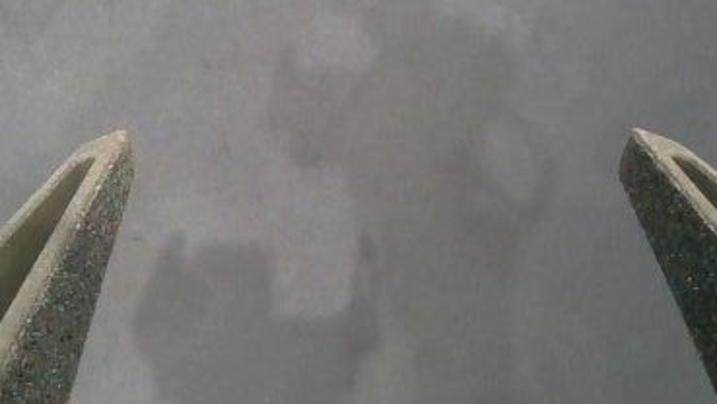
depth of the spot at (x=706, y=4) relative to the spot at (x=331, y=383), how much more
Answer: approx. 2.2 inches
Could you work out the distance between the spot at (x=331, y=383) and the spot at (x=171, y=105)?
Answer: approx. 7.0 inches
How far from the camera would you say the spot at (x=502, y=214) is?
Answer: approx. 14.8 inches
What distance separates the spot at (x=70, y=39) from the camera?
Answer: approx. 13.1 inches
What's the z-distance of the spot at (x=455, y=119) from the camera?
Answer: approx. 14.6 inches
